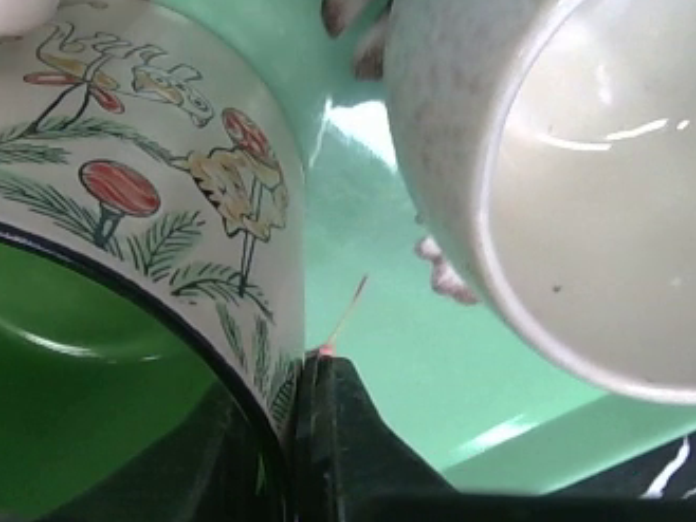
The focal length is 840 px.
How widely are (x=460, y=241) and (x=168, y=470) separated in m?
0.06

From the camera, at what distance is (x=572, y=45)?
0.19 metres

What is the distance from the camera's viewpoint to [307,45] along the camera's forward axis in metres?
0.19

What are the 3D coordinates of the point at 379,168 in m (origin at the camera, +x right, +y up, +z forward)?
(0.008, 0.023, 0.210)

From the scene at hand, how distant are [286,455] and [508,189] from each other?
0.09 metres

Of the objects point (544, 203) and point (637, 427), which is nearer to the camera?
point (544, 203)

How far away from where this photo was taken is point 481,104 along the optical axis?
0.369 ft

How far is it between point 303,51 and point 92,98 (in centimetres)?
7.2

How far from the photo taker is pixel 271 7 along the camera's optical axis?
0.621 ft

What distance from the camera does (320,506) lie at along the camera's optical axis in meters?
0.09

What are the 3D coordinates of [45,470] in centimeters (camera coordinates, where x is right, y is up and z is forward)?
(-6.8, -4.7, 18.4)

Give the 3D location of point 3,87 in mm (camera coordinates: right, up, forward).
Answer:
(-54, 27, 129)

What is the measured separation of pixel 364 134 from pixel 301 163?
0.02m

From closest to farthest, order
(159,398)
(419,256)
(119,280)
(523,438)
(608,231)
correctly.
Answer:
(119,280) < (608,231) < (159,398) < (419,256) < (523,438)

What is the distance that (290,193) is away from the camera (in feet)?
0.56

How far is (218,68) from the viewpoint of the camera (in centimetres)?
17.5

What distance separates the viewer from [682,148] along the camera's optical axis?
0.19 m

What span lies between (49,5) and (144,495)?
0.08 m

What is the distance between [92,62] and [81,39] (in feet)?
0.04

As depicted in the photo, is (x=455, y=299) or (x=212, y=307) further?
(x=455, y=299)

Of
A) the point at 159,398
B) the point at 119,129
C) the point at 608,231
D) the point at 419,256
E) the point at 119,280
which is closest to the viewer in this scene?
the point at 119,280

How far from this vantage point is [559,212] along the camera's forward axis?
180 mm

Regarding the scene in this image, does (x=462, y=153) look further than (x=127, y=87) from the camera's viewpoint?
No
